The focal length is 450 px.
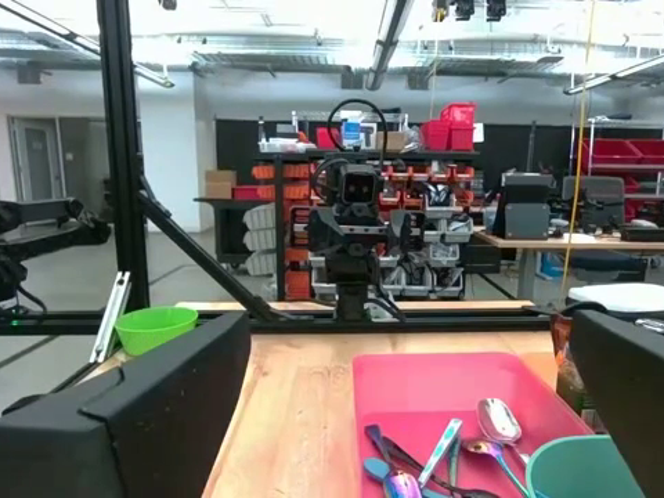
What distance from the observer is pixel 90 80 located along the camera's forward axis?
5263 mm

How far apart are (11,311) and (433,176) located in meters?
1.929

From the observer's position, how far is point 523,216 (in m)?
2.297

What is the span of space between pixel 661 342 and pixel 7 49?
6.556m

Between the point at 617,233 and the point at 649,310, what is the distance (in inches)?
41.28

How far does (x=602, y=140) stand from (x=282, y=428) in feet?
17.444

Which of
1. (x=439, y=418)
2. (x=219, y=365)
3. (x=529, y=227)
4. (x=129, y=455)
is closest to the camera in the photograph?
(x=129, y=455)

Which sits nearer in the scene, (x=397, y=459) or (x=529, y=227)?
(x=397, y=459)

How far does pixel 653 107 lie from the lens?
493.7 centimetres

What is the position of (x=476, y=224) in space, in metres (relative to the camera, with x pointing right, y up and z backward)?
(0.846, 0.141, -2.571)

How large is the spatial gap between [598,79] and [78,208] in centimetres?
558.2

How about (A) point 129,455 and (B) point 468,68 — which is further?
(B) point 468,68

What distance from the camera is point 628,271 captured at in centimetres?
316.4

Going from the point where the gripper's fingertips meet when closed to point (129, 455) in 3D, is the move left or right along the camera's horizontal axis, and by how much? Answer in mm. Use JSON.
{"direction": "left", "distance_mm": 47}

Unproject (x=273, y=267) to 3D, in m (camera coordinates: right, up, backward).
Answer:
(-0.381, -0.124, -2.999)

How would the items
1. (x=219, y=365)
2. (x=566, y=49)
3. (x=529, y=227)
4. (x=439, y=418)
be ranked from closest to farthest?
1. (x=219, y=365)
2. (x=439, y=418)
3. (x=529, y=227)
4. (x=566, y=49)

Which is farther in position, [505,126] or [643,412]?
[505,126]

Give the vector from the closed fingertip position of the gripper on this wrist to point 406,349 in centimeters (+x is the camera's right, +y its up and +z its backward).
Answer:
(9.7, -13.7, -58.3)

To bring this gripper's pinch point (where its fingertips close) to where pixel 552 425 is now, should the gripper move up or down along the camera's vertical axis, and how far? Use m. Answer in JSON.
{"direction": "down", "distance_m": 0.141}

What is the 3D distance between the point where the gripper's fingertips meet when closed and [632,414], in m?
0.049

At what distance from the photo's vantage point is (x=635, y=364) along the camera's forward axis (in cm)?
8.1

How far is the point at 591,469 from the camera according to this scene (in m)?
0.245

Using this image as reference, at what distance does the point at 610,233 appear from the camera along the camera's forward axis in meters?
2.545

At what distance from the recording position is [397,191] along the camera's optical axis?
7.876 feet

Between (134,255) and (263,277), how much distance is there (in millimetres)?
2422

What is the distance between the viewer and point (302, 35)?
4.689 meters

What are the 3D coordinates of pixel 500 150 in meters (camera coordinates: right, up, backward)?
(1.899, 1.116, -4.940)
